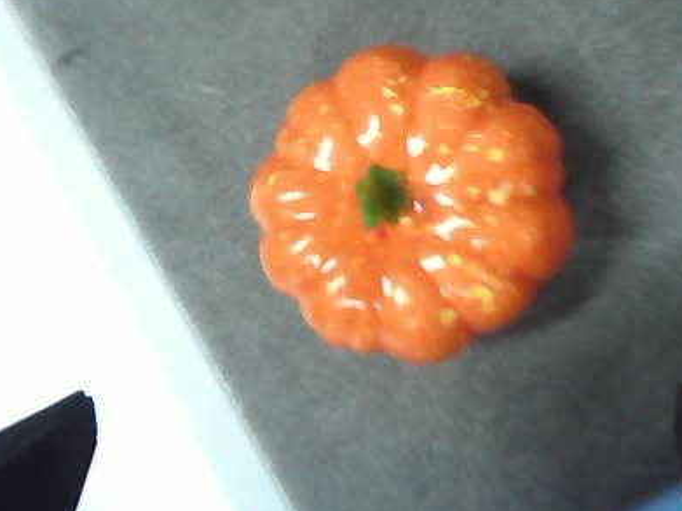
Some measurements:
> Please determine whether point (630, 81) is closer to the camera than the pumpkin at (409, 201). Yes or no?
no
> Depth to point (32, 234), please. Roughly is fine. Tell me briefly.
Close to 27 centimetres.
> How far would I have to move to get from point (630, 81) to the pumpkin at (409, 201) in a straight line? Roughly is fine. Tell me briefly.
About 8 centimetres, straight-line.
